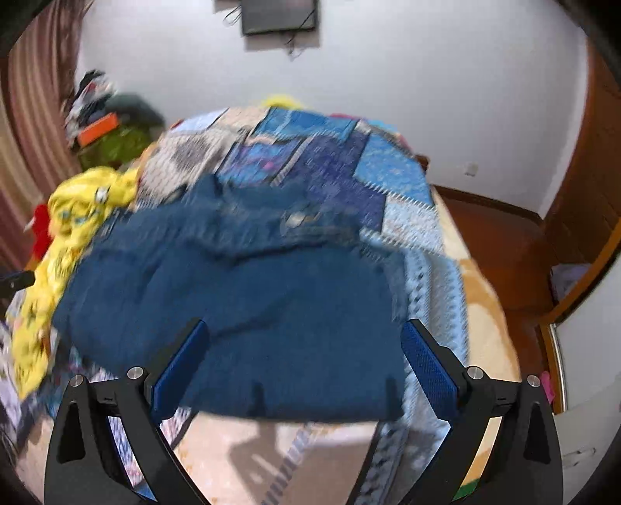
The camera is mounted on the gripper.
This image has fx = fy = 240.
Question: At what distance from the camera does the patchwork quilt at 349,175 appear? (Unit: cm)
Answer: 47.6 centimetres

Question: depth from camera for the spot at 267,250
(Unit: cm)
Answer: 24.8 centimetres

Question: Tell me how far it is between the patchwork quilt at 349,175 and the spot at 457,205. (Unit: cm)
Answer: 129.6 centimetres

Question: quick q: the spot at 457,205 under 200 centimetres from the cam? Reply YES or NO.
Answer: YES

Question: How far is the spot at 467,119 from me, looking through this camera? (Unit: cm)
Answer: 98.6 centimetres

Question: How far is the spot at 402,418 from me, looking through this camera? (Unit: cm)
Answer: 16.7 centimetres

